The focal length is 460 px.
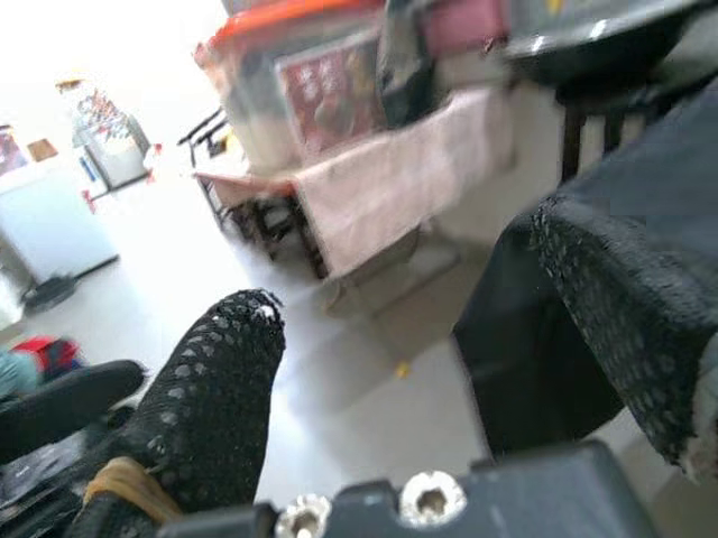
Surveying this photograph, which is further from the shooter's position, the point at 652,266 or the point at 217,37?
the point at 217,37

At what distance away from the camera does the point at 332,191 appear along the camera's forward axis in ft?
2.955

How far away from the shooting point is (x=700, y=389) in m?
0.064

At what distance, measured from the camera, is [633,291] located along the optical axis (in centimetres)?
7.0

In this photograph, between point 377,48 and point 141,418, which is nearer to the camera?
point 141,418

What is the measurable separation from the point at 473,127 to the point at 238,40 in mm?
557

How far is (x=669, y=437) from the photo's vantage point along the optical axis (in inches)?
2.66

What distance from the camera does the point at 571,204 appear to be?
93mm

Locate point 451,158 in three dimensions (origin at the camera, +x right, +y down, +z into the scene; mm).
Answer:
(214, -246, 1061)

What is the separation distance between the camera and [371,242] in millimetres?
1001

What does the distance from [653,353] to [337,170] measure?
0.852 m

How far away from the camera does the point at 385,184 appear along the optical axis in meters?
0.968

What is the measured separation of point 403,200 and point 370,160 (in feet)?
0.433

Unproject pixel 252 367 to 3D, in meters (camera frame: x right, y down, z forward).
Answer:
(-0.020, 0.019, 0.085)

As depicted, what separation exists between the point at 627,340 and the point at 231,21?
89.3 cm

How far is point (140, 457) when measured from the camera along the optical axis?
0.237ft

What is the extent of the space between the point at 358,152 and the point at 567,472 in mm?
890

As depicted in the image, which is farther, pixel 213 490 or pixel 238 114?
pixel 238 114

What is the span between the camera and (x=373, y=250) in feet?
3.321

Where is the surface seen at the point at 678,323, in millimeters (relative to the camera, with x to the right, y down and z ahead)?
(44, 8, 62)

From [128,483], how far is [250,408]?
2.2 cm
